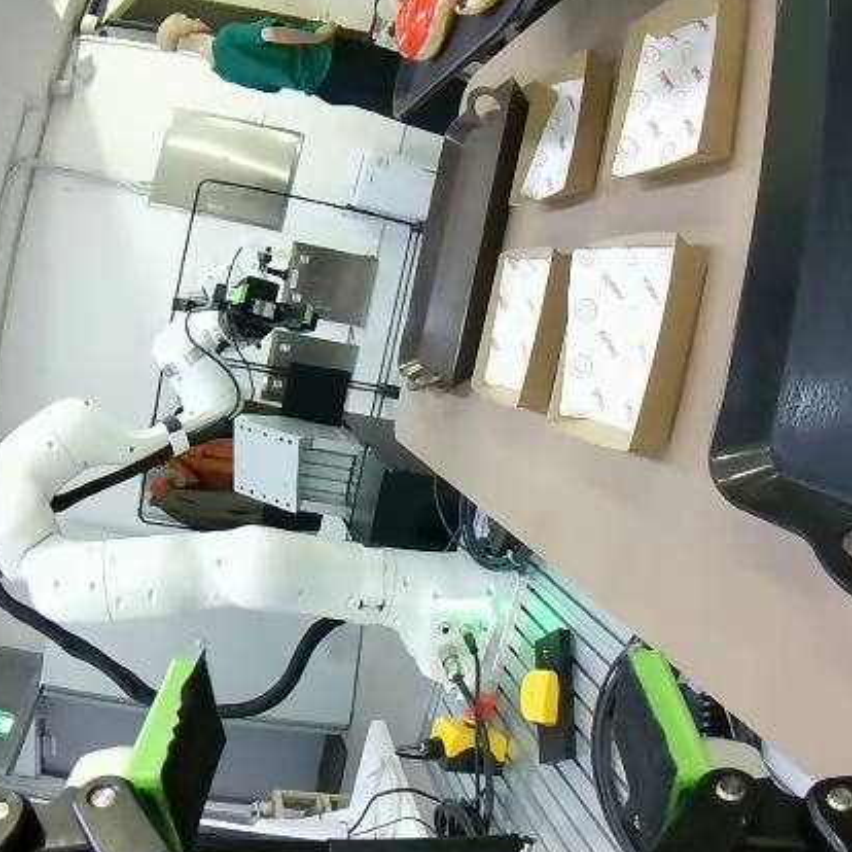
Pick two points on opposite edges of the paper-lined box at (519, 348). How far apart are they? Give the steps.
Physical size ≈ 14.9 cm
Opposite edges: (507, 403), (543, 249)
Apparent size = √((543 - 507)² + (403 - 249)²) = 158 px
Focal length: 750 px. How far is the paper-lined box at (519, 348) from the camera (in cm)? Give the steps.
Distance from the camera = focal length · physical size / apparent size = 750 · 14.9 / 158 = 70.7 cm
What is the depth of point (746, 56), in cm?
41.0
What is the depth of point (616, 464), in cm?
52.4
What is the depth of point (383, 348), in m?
4.751
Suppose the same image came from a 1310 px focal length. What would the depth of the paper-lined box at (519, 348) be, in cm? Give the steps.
Distance from the camera = focal length · physical size / apparent size = 1310 · 14.9 / 158 = 123.5 cm
